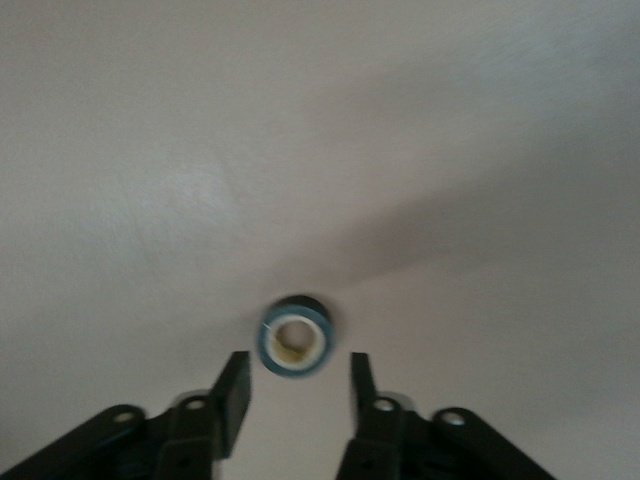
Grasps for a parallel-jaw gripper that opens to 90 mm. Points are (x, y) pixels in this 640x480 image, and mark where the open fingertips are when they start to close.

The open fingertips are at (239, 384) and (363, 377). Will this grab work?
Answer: No

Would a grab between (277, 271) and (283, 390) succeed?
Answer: Yes

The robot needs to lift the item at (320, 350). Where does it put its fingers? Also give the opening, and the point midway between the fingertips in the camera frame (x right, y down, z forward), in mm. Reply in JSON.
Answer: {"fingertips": [[244, 321], [348, 345]], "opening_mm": 72, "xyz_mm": [-18, 61, 264]}

